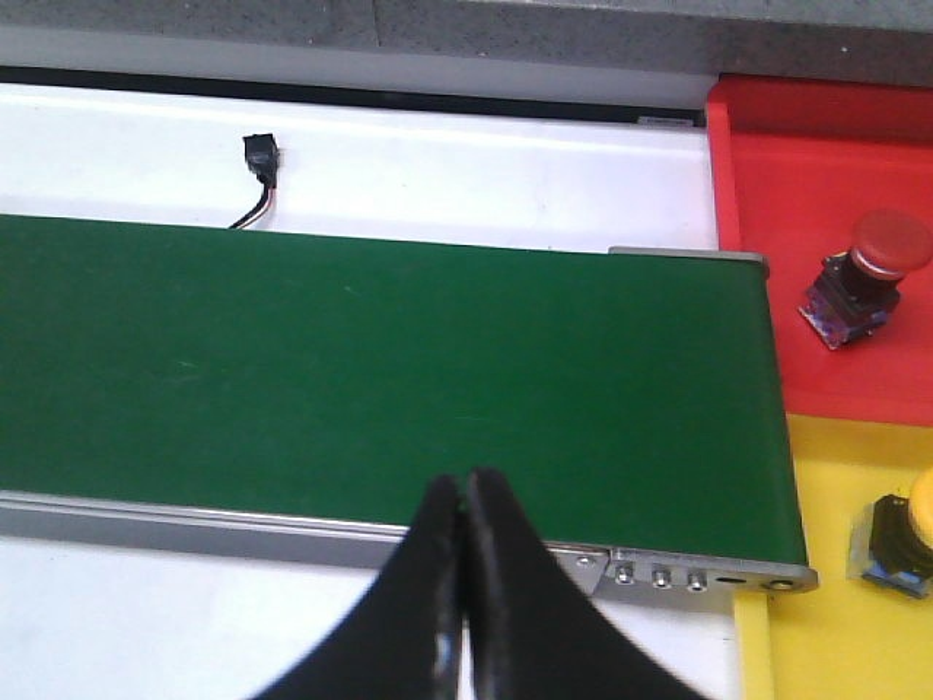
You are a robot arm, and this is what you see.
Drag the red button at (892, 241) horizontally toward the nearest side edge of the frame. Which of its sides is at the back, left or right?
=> Left
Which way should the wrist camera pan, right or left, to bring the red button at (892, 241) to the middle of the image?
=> Right
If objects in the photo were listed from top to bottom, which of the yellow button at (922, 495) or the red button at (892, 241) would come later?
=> The yellow button
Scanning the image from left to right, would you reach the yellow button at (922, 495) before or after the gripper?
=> After
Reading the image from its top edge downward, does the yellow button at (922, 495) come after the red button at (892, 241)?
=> Yes
